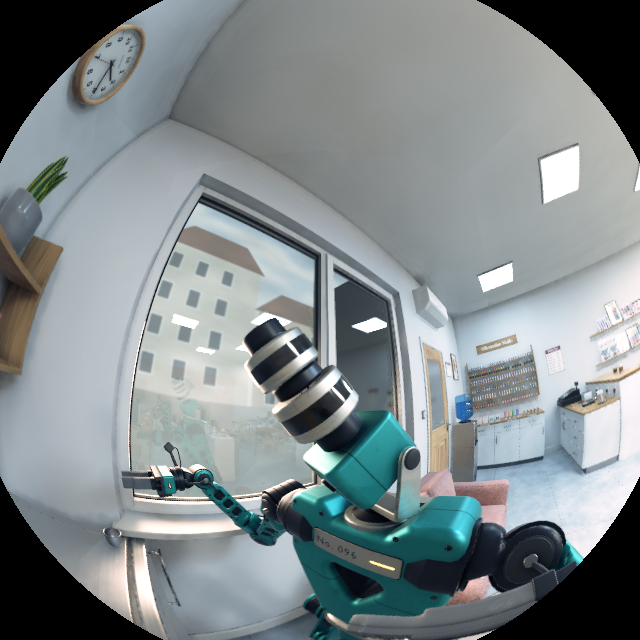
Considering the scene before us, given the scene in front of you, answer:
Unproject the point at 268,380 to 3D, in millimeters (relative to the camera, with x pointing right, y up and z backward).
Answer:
(-57, -67, -226)

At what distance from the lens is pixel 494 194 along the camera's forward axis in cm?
123.4

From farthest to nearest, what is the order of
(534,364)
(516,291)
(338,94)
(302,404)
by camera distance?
(516,291), (534,364), (338,94), (302,404)

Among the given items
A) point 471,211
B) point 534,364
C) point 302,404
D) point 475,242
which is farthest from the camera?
point 534,364

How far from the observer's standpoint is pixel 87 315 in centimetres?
40.0

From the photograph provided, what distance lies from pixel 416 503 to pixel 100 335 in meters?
0.88

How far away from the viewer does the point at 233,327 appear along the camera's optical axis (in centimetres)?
259.6

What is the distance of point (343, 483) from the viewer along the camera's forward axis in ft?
0.60

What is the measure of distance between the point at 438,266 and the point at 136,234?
2.80 meters

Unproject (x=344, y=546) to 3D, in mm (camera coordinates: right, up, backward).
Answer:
(34, -314, -177)

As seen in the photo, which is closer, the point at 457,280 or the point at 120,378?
the point at 120,378

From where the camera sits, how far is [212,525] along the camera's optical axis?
43.9cm

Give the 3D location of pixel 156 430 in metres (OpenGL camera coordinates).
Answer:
(-1.694, -1.145, -1.561)

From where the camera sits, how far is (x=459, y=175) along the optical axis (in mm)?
1178

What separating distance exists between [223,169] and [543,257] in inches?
151.30

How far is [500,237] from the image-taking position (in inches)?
66.38

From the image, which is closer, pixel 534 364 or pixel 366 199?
pixel 366 199

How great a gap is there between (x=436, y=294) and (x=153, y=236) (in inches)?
132.24

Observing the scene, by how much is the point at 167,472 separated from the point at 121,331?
0.46 m

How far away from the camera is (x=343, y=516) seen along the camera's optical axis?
0.23 m

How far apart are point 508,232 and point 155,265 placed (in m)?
3.01

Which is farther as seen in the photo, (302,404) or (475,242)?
(475,242)

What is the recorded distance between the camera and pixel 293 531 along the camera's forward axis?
0.789ft
